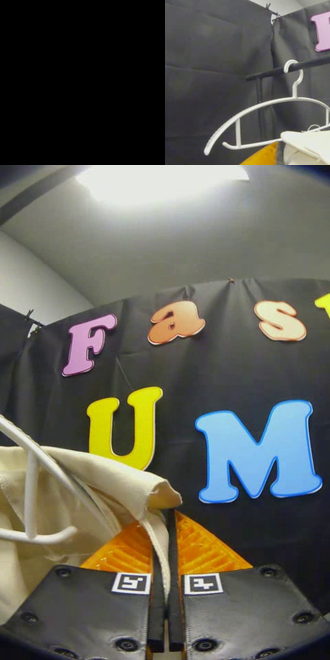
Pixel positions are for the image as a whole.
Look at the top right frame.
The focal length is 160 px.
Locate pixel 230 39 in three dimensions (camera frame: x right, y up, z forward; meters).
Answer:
(-0.121, 0.327, 1.020)

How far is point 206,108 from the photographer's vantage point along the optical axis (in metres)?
0.827

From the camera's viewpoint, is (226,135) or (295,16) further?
(295,16)

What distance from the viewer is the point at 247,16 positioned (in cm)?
117.2

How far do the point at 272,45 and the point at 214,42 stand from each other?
0.524 metres

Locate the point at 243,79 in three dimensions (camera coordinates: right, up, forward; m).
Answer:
(-0.029, 0.020, 1.003)

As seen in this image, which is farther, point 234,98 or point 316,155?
point 234,98

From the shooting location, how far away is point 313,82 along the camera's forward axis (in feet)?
2.991

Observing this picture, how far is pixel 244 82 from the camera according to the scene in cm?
100.3

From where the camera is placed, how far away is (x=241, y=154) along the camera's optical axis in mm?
874

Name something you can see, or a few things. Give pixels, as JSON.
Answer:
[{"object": "empty hanger", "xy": [270, 114]}]

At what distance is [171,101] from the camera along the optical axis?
720mm

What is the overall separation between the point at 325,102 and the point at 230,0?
1116mm

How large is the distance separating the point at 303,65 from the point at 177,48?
71.9 cm

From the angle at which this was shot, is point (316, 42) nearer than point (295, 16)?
Yes

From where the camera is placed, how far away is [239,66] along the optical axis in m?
1.008

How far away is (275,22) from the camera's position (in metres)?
1.303

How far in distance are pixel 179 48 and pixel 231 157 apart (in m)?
0.759
